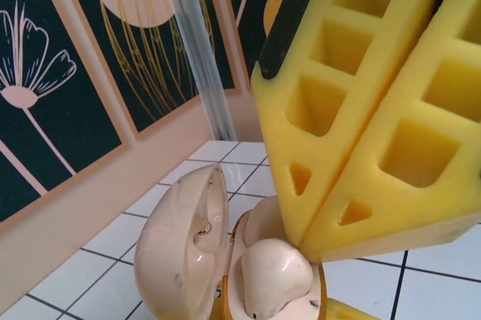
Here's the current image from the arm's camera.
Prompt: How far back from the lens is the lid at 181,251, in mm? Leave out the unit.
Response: 59

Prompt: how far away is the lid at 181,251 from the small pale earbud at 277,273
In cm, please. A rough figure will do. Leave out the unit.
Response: 2

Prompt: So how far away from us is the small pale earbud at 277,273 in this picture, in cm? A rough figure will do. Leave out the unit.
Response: 6

